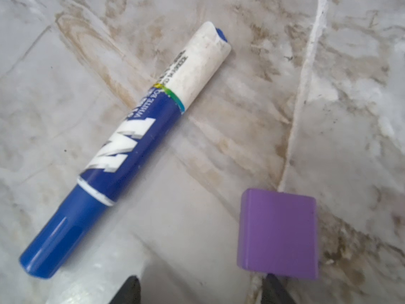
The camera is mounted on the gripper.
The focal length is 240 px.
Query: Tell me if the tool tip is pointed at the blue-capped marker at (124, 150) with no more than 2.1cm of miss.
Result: Nope
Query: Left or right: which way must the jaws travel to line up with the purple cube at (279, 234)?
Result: My answer: right.
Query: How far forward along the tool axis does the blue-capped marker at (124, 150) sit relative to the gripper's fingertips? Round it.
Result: The blue-capped marker at (124, 150) is 3cm ahead.
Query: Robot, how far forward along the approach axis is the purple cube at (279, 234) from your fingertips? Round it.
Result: 1cm ahead.
